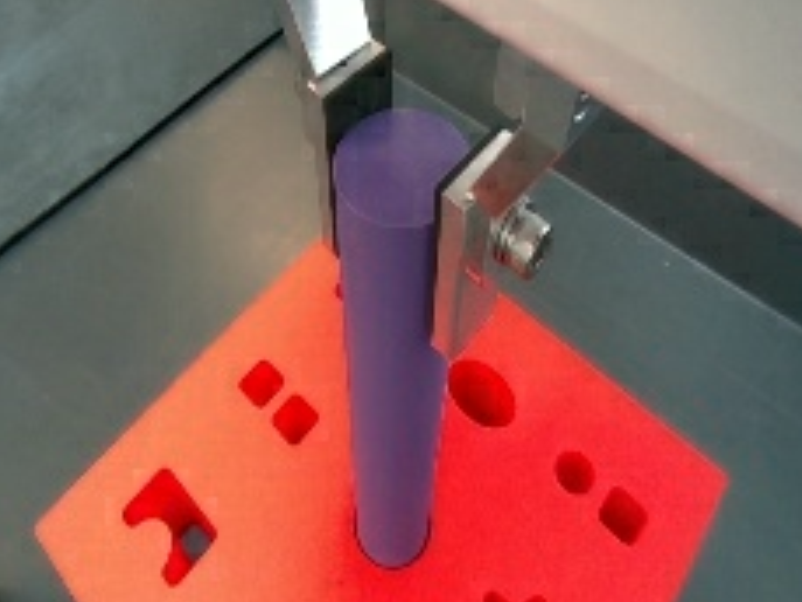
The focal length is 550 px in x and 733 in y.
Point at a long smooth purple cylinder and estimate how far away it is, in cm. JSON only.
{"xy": [390, 169], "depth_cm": 12.5}
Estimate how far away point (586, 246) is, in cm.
38.4
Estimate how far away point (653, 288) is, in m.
0.37
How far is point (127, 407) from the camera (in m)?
0.33
